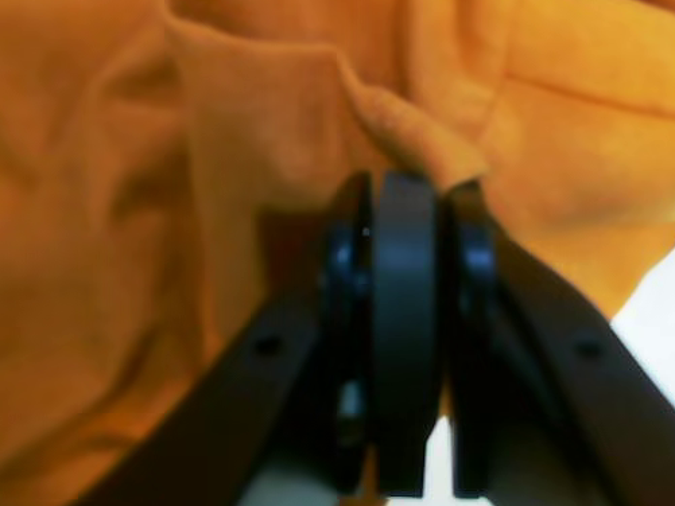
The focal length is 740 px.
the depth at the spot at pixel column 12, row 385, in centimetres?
15.7cm, roughly.

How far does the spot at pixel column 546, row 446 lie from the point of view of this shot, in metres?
Around 0.075m.

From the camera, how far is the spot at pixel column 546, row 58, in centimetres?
Estimated at 13.2cm.

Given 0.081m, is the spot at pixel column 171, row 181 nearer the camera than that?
no

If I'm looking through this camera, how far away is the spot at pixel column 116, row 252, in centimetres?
I'd say 15.0cm.

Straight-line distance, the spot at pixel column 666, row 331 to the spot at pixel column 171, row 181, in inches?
I get 4.6in.

